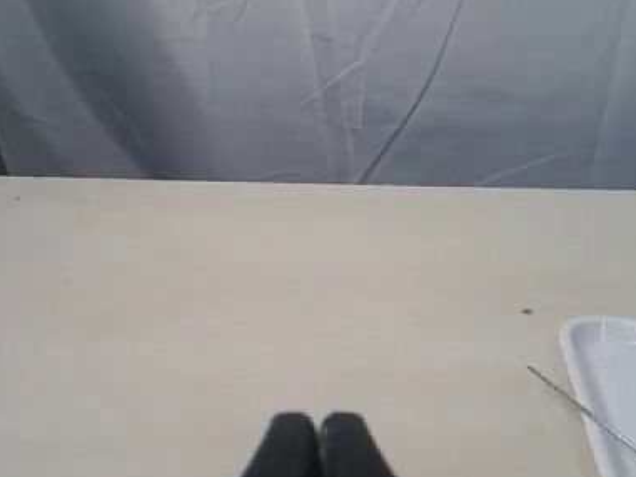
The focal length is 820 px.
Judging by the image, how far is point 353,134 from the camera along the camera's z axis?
2.778ft

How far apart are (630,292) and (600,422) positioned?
0.165 meters

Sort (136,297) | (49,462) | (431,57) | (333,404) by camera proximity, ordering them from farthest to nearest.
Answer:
(431,57)
(136,297)
(333,404)
(49,462)

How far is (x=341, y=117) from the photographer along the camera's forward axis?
83.8 centimetres

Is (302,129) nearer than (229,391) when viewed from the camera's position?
No

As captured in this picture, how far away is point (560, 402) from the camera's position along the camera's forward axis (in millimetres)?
453

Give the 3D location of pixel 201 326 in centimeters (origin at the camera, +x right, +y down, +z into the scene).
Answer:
(-7.1, 5.3, 49.9)

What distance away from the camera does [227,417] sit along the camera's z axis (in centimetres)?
42.3

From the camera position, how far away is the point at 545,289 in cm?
56.3

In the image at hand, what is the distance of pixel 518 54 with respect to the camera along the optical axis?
808 mm

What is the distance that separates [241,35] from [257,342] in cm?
41.1

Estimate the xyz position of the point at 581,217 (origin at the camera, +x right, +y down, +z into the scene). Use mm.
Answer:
(215, -17, 674)

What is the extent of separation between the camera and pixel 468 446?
0.416 metres

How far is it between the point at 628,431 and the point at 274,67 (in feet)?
1.684

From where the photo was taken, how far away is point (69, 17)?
2.709 ft

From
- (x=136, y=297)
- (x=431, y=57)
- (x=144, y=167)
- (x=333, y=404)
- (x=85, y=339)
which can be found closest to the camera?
(x=333, y=404)

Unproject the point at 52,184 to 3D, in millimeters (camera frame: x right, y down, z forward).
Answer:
(-217, -44, 674)

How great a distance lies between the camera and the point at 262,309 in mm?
520

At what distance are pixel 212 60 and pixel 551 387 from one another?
19.66 inches

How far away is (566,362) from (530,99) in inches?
16.49

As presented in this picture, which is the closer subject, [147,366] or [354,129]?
[147,366]

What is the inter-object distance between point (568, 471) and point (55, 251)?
0.365m

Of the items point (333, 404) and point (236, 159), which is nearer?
point (333, 404)
